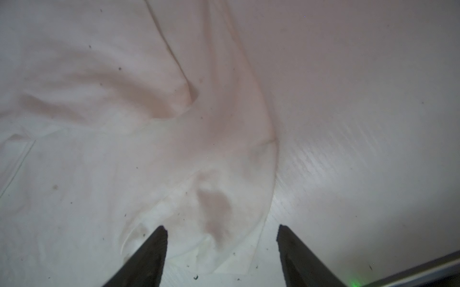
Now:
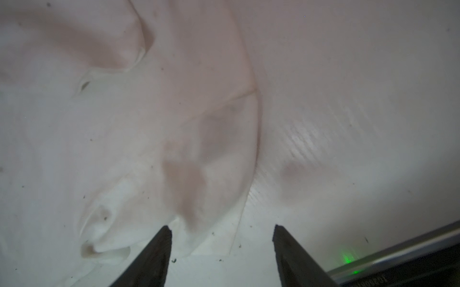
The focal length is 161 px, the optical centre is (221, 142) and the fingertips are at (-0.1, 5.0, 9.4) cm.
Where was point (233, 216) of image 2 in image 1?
[252, 239]
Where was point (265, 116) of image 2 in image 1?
[282, 159]
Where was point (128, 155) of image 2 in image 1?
[166, 182]
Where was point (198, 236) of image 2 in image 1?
[222, 255]
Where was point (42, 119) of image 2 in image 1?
[101, 150]
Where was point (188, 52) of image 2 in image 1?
[223, 108]
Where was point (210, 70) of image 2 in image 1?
[239, 122]
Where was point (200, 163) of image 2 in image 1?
[227, 192]
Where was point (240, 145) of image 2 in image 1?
[261, 180]
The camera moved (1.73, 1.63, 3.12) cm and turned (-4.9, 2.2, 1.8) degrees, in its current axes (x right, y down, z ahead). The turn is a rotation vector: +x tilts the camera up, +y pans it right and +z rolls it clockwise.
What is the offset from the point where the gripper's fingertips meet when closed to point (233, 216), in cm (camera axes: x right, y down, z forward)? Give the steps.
Same point in image 1: (252, 239)
Lens distortion: small
Without the rotation = (252, 239) rotated by (4.9, -2.2, -1.8) degrees = (247, 220)
Parallax in x = 247 - 233 = 14 px
Pixels from centre = 247 - 221 = 26 px
Depth = (focal length × move right - pixels from centre × move ahead) / parallax = (161 × 1.73 - 26 × 3.12) / 14 = (278.53 - 81.12) / 14 = 197.41 / 14 = 14.1 cm
Right of the camera ≈ 1.0 cm
Down from the camera ≈ 6.1 cm
Offset = (right, down, depth) - fingertips = (1.0, 6.1, 14.1) - (-0.1, 5.0, 9.4) = (1.1, 1.1, 4.7) cm
Between the fingers? no
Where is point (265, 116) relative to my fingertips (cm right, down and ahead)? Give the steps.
Same point in image 1: (282, 159)
Lens distortion: small, but non-square pixels can throw off triangulation
Depth by eye ≈ 11.2 cm
Right of the camera = (x - centre x) × depth / focal length = (265 - 221) × 11.2 / 161 = 3.1 cm
Down from the camera = (y - centre y) × depth / focal length = (116 - 142) × 11.2 / 161 = -1.8 cm
Offset = (right, down, depth) - fingertips = (3.1, -1.8, 11.2) - (-0.1, 5.0, 9.4) = (3.2, -6.8, 1.8) cm
Between the fingers? no
